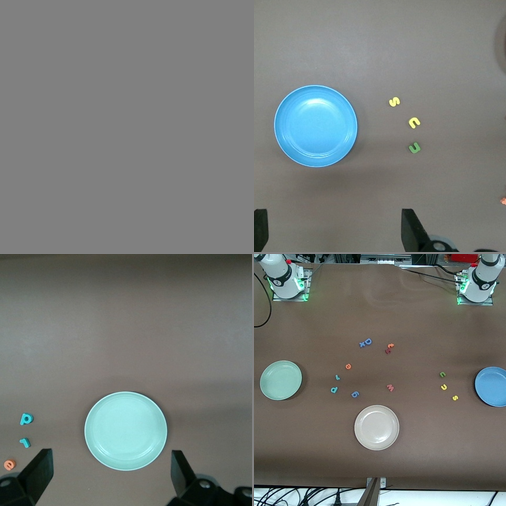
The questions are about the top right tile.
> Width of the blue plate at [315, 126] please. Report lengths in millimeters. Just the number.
198
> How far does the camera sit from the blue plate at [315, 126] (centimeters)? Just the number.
56.0
